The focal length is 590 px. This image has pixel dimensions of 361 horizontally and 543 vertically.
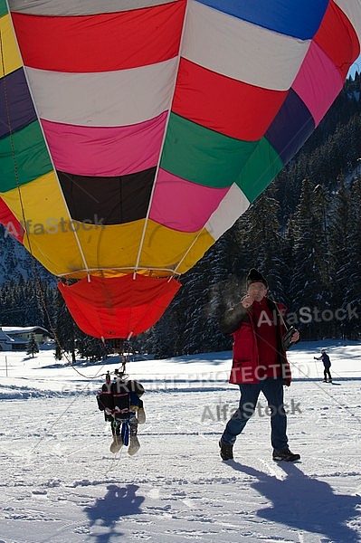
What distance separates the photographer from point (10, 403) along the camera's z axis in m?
11.6

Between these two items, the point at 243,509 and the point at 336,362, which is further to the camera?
the point at 336,362

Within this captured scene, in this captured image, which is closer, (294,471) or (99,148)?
(294,471)

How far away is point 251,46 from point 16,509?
13.8 feet

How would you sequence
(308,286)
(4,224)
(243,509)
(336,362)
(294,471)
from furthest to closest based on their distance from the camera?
(308,286), (336,362), (4,224), (294,471), (243,509)

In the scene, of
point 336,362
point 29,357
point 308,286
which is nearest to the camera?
point 336,362

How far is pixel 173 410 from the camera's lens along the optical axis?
9.41 m

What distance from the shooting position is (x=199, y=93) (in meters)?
5.34

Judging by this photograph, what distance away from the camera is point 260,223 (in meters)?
44.2

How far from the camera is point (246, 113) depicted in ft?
18.7

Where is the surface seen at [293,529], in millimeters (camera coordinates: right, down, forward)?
(569, 1299, 2961)

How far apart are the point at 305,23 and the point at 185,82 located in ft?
4.47

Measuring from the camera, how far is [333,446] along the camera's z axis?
505 cm

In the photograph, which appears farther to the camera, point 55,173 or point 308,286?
point 308,286

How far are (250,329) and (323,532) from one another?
1838 millimetres

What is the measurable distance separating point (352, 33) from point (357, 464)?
14.9 feet

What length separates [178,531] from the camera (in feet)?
9.86

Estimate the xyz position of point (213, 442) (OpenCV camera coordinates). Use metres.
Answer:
(0.31, 1.64, 5.63)

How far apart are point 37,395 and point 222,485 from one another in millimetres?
10669

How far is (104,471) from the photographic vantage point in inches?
173

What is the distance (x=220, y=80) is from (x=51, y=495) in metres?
3.75

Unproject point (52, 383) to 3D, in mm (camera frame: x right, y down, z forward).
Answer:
(-3969, 3452, 18188)

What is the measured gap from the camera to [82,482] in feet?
13.3
